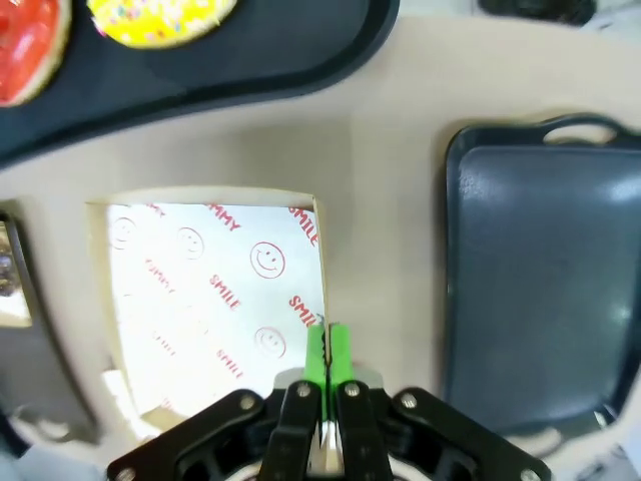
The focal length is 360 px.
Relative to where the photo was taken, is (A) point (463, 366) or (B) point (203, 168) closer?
(B) point (203, 168)

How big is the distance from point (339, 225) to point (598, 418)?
456 mm

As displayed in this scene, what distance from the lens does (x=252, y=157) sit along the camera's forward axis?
308 mm

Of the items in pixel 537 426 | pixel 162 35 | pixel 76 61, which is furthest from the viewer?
pixel 537 426

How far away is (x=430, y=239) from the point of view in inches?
12.53

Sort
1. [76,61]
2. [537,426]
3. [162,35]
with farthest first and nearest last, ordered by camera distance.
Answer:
[537,426] → [76,61] → [162,35]

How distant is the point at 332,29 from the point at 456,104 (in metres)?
0.123

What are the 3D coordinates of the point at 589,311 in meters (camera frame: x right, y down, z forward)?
(0.298, 0.069, 0.322)

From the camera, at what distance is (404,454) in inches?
4.35

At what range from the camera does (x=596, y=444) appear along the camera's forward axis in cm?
39.4

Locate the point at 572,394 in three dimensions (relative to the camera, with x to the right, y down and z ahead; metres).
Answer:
(0.320, 0.185, 0.359)

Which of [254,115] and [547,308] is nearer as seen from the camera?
[254,115]

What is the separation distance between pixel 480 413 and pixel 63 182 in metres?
0.547

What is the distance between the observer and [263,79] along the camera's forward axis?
28.5 centimetres

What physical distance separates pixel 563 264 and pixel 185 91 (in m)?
0.399

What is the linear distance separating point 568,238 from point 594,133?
0.354 feet

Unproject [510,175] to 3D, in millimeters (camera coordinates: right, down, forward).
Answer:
(169, -65, 290)

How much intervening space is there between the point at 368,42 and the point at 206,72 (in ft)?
0.469

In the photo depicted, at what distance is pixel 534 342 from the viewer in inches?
13.28

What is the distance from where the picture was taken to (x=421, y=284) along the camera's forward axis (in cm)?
33.2

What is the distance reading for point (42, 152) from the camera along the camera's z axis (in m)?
0.320

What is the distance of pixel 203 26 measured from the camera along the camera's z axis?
25.7cm
